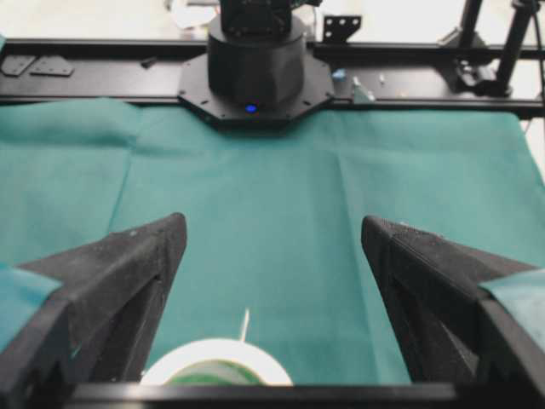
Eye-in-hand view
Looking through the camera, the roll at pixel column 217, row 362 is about 15.0 inches away.
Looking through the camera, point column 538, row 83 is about 32.1 inches away.
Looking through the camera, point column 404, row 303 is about 5.3 inches away.
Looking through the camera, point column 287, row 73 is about 26.8 inches away.
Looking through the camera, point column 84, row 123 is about 26.1 inches away.
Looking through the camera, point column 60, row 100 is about 27.7 inches away.
